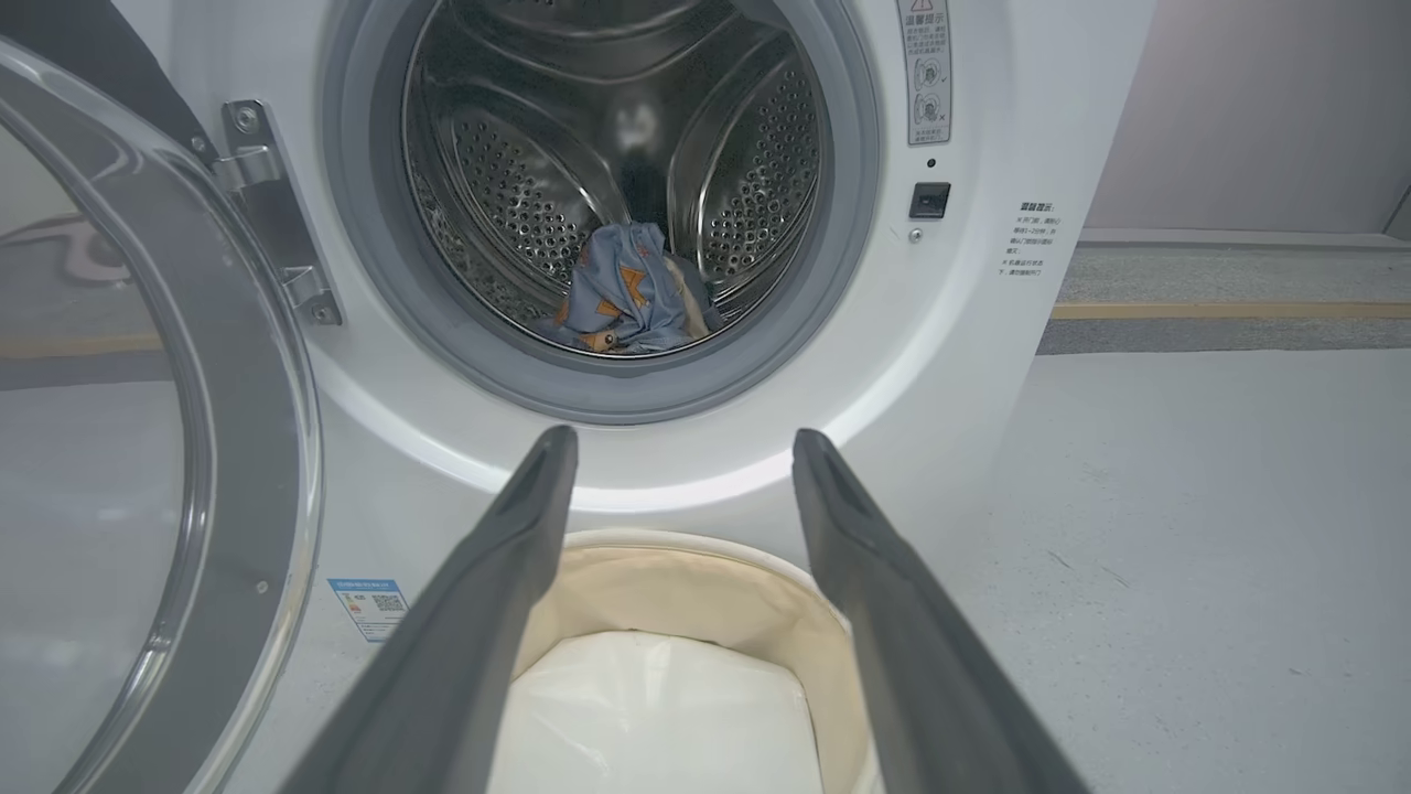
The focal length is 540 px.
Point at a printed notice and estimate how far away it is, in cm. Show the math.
Location: (1036, 222)
Edges: (1016, 277), (1045, 203)
Size in the image = sqrt((1045 - 1016)^2 + (277 - 203)^2) = 79 px
Actual size: about 4.5 cm
Depth = focal length * actual size / size in the image = 540 * 4.5 / 79 = 30.8 cm
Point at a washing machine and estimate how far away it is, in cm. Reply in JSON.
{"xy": [321, 178], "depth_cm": 30.3}
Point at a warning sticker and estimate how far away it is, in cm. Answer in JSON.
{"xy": [369, 597], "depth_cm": 49.6}
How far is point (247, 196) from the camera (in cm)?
29.8
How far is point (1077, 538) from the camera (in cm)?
71.3
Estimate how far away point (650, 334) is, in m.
0.48
